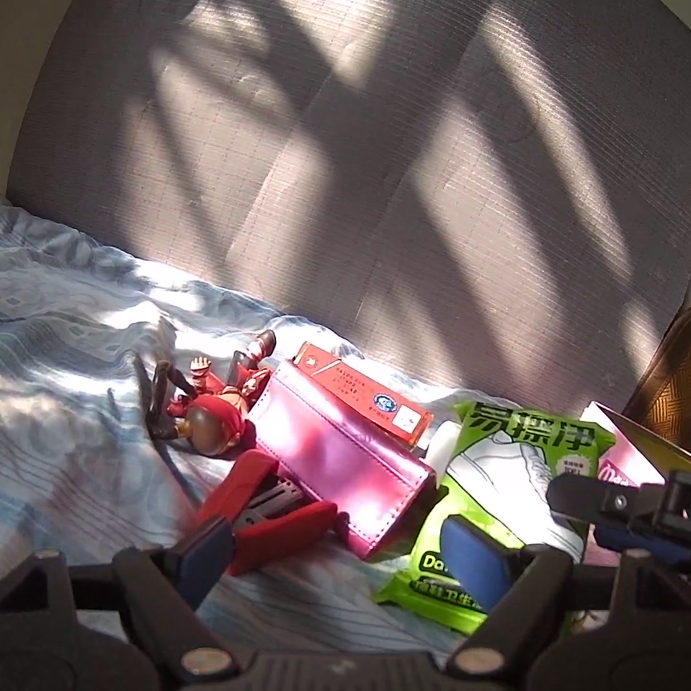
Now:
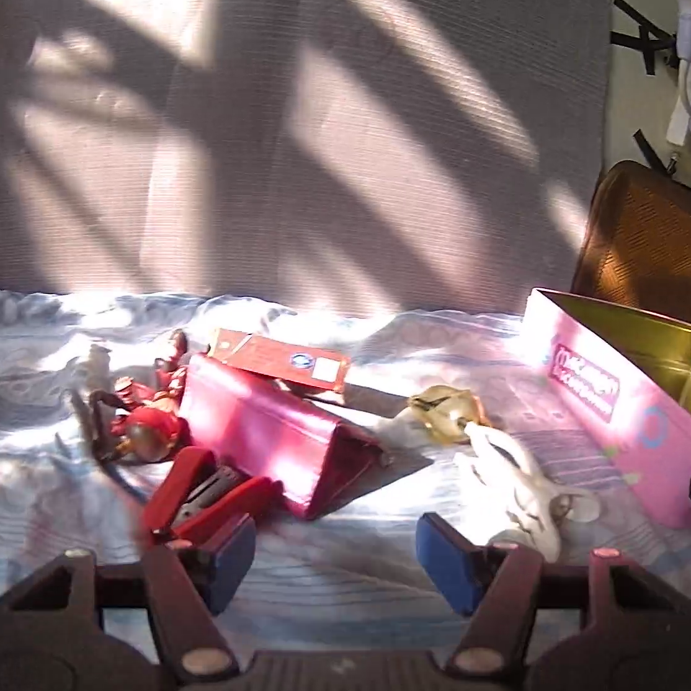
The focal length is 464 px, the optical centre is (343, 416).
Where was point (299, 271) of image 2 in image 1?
[379, 317]
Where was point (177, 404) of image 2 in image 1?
[247, 404]
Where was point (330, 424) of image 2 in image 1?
[422, 471]
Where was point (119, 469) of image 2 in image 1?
[169, 450]
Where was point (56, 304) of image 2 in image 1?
[130, 265]
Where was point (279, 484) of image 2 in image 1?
[345, 516]
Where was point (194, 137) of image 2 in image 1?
[322, 151]
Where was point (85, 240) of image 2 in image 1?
[181, 213]
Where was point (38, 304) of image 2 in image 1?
[112, 258]
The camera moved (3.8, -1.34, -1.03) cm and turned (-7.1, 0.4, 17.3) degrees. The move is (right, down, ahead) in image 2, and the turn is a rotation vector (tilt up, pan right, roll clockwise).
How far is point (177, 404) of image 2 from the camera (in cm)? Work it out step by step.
In image 1: (247, 404)
Lens distortion: too large to triangulate
Estimated depth ≈ 25.5 cm
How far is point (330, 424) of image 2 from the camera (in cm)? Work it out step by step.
In image 1: (422, 471)
Lens distortion: small
With the camera's turn undone = (422, 471) rotated by (7.1, -0.4, -17.3) degrees = (423, 389)
Shift in x = 423 − 330 = 93 px
Pixels from centre = 423 − 343 = 80 px
Depth = (focal length × move right − pixels from centre × move ahead) / shift = (464 × 3.8 − 80 × (-1.03)) / 93 = (1763.2 − (-82.4)) / 93 = 1845.6 / 93 = 19.8 cm
